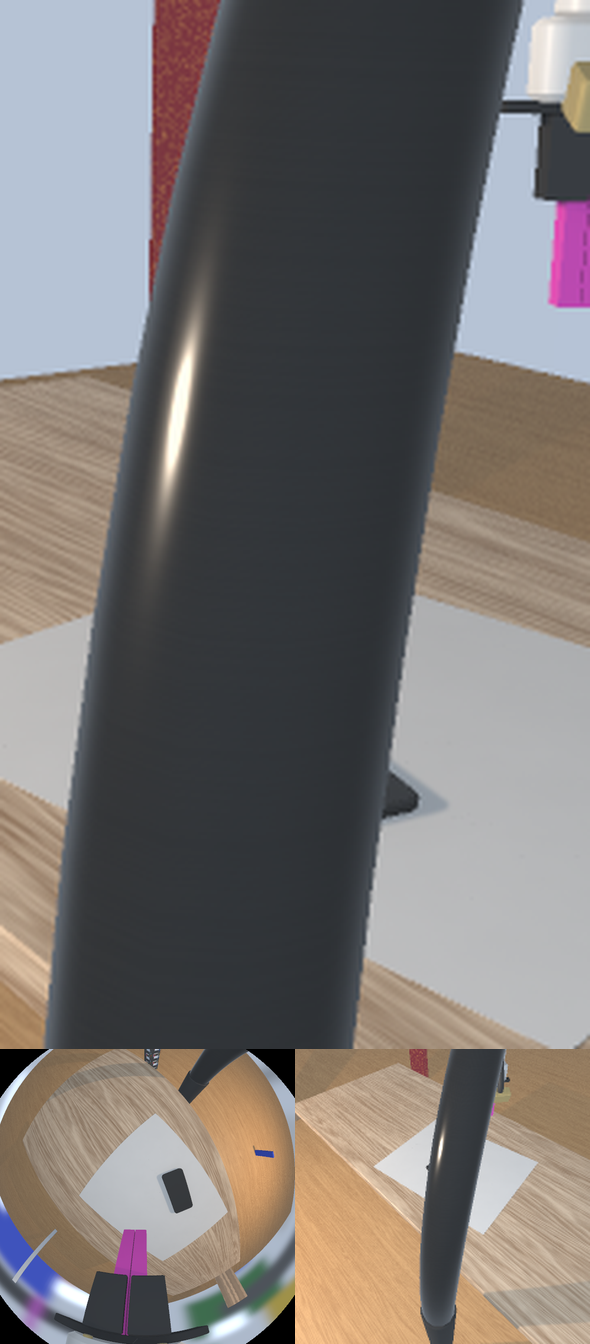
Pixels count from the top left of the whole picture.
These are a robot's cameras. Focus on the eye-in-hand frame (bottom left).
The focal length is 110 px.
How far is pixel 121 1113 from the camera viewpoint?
28.1 cm

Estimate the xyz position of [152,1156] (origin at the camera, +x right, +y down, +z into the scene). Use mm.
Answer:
(16, -126, 335)

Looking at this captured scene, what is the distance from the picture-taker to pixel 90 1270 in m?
1.97

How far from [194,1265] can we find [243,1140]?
5.974ft

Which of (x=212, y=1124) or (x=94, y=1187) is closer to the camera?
(x=94, y=1187)

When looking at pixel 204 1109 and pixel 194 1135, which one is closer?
pixel 194 1135

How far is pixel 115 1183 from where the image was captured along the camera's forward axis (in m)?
0.36

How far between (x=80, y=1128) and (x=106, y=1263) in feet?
7.54

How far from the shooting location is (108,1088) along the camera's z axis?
9.45 inches

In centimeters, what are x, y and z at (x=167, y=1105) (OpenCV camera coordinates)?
(6.7, -30.1, 27.4)

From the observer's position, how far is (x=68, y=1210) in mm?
395

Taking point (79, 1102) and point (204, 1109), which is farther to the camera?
point (204, 1109)

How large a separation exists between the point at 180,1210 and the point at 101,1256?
198.8cm

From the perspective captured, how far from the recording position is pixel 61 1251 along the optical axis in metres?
1.77

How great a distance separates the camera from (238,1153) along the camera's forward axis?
1.15 metres

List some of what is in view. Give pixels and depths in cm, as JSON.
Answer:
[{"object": "phone", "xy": [177, 1190], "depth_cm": 36.5}]

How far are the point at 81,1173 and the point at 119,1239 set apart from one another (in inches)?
12.23

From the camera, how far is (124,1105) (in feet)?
0.89
